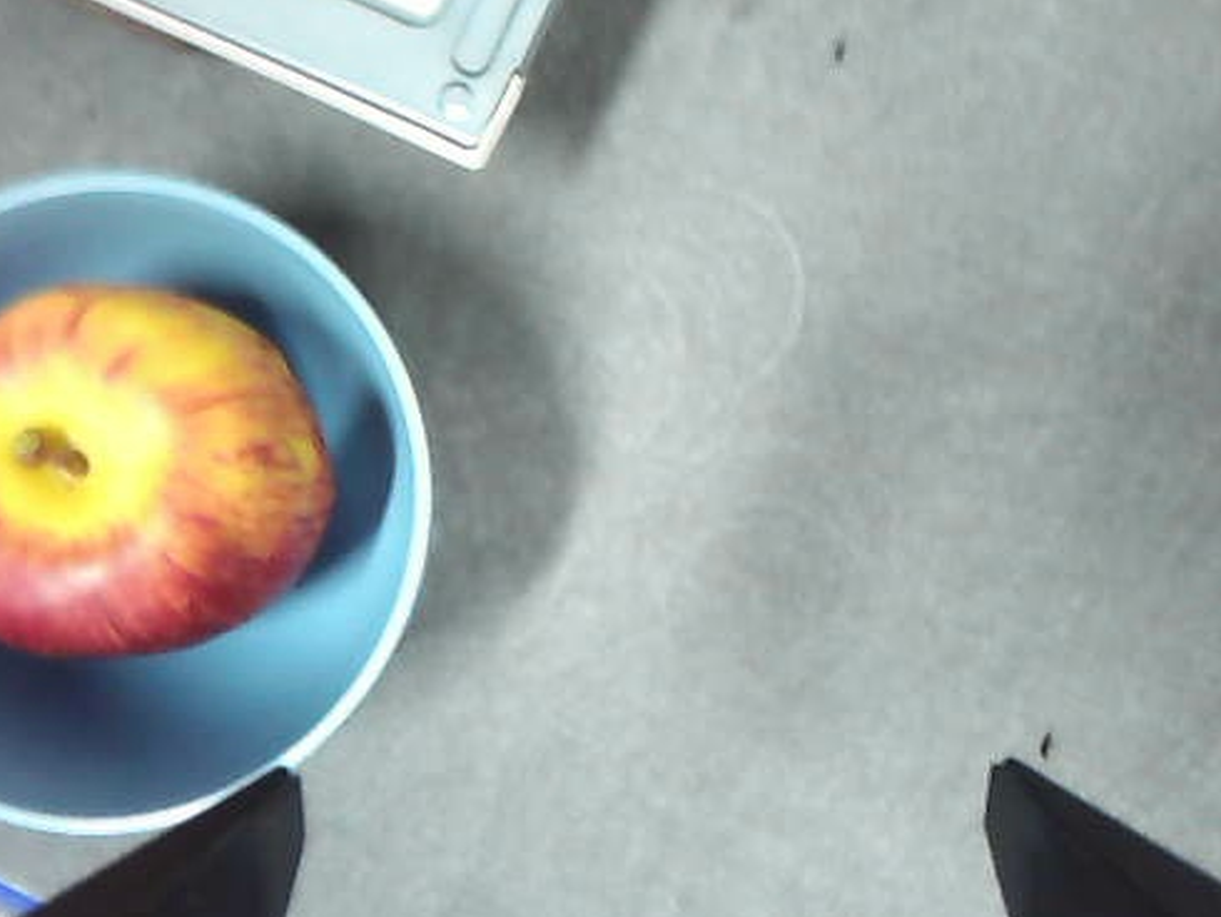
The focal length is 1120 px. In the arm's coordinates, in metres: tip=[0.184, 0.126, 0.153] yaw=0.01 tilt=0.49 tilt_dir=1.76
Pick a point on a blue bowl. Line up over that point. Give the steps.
Blue bowl: at (41, 743)
Where the gripper would land: (697, 722)
Error right in the image ≈ -0.129 m
Error up in the image ≈ -0.004 m
Image right, in the arm's axes = (cos(yaw), sin(yaw)) = (cos(0.01), sin(0.01)) = (1.000, 0.010)
Image up, in the arm's axes = (-sin(yaw), cos(yaw)) = (-0.010, 1.000)
Move = error right * image right + error up * image up = -0.129 * (1.000, 0.010) + (-0.004) * (-0.010, 1.000) = (-0.129, -0.005) m
New position = tip + move = (0.184, 0.126) + (-0.129, -0.005) = (0.055, 0.121) m
Distance to move = sqrt((-0.129)^2 + (-0.005)^2) = 0.129 m
Lined up before moving (within 0.02 m)? 0.129 >= 0.02, so no
